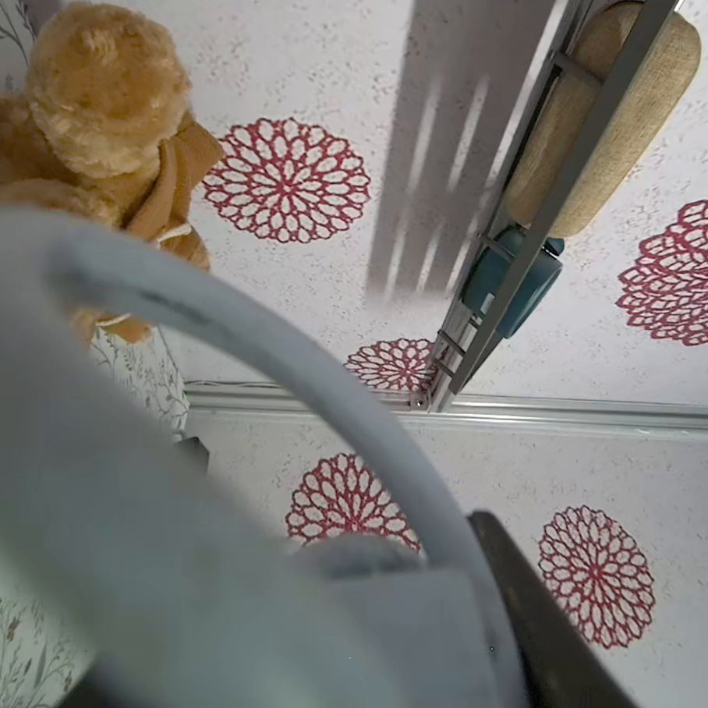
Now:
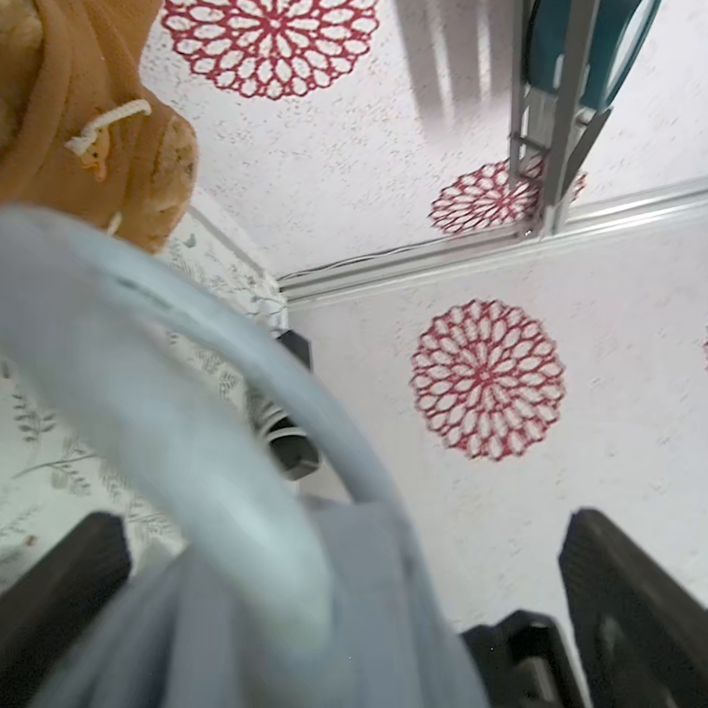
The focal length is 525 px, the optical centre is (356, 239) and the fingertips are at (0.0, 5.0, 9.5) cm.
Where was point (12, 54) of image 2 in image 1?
[138, 180]
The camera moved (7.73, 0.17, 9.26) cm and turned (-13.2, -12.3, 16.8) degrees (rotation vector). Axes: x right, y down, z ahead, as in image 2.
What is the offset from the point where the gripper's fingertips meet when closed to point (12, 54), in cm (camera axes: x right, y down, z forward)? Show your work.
In image 1: (138, 180)
Lens distortion: small
With the camera's turn undone = (138, 180) rotated by (13.2, 12.3, -16.8) degrees = (230, 111)
Parallax in x = 230 - 12 = 218 px
Pixels from centre = 230 - 356 = -126 px
Depth = (focal length * move right - pixels from centre * move ahead) / parallax = (525 * 7.73 - (-126) * 9.26) / 218 = (4058.25 - (-1166.76)) / 218 = 5225.01 / 218 = 24.0 cm
Right of the camera ~ -15.7 cm
Down from the camera ~ -8.0 cm
From the fingertips = (right, down, depth) - fingertips = (-15.7, -8.0, 24.0) - (0.0, 5.0, 9.5) = (-15.7, -13.0, 14.5) cm
Would closing now pinch that exact spot? no
